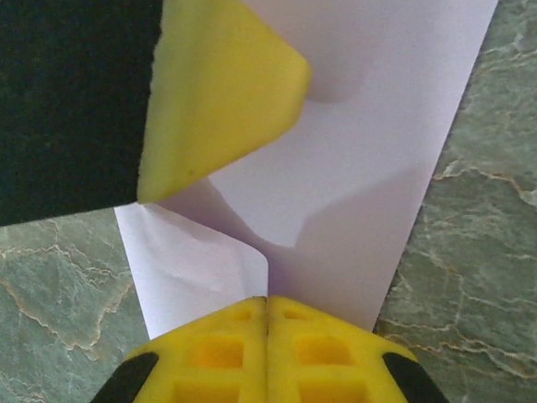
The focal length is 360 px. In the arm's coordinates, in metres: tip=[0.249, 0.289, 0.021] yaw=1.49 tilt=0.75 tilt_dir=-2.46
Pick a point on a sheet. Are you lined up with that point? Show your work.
Sheet: at (376, 144)
Where the gripper would land, going straight down: (282, 308)
Error right in the image ≈ 0.027 m
Error up in the image ≈ 0.042 m
Image right, in the arm's axes = (cos(yaw), sin(yaw)) = (cos(1.49), sin(1.49)) = (0.081, 0.997)
Image up, in the arm's axes = (-sin(yaw), cos(yaw)) = (-0.997, 0.081)
Move = error right × image right + error up × image up = 0.027 × (0.081, 0.997) + 0.042 × (-0.997, 0.081) = (-0.040, 0.030) m
New position = tip + move = (0.249, 0.289) + (-0.040, 0.030) = (0.209, 0.319) m
Length of the move = √((-0.040)² + 0.030²) = 0.050 m
Lined up (within 0.02 m)? 0.050 ≥ 0.02, so no
